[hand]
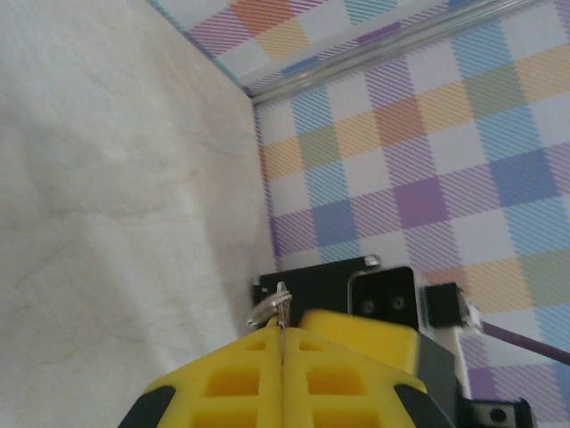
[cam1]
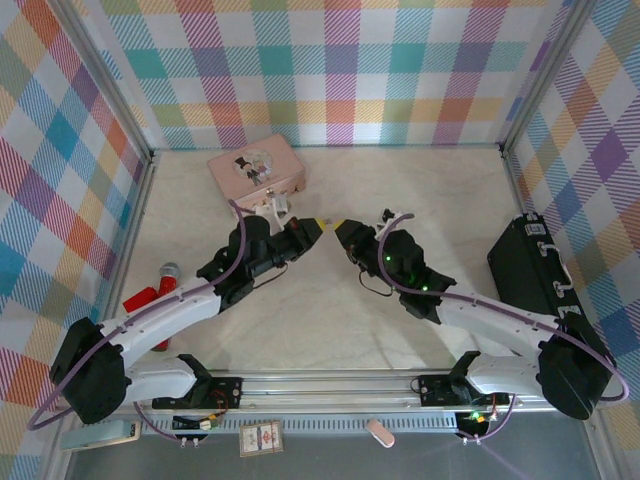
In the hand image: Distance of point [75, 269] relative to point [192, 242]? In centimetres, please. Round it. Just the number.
18
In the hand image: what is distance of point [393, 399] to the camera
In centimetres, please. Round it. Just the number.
6
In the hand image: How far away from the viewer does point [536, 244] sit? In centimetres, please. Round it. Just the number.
60
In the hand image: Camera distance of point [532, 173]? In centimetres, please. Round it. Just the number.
61
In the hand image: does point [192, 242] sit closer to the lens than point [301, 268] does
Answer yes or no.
yes
